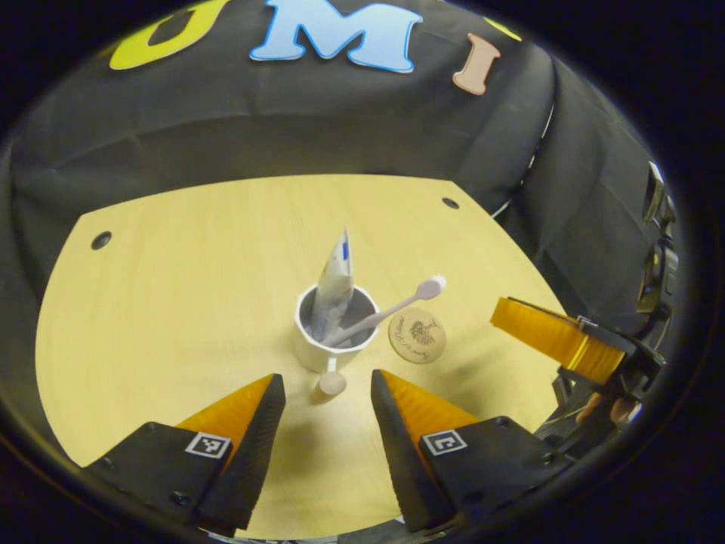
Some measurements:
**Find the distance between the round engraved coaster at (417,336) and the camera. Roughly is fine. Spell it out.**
Thirteen inches

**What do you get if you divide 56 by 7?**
Dividing 56 by 7 gives 8.

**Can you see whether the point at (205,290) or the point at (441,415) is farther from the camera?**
The point at (205,290)

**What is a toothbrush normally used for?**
A toothbrush is normally used for cleaning teeth.

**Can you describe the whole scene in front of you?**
A light wood tabletop stands in front of dark fabric, with large colourful letters along the top of the view. A white cup with a toothbrush and a tube in it sits near the middle, beside a round coaster with dark markings. My two black and orange fingers reach in from the bottom, and another orange and black gripper is visible on the right.

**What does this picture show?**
It shows a light wooden table seen from above my gripper, with a white cup holding a toothbrush and a tube next to a round coaster.

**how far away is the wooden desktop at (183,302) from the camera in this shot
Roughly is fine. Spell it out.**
Eleven inches

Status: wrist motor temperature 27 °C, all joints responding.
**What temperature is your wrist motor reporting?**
My wrist motor is reporting 27 °C.

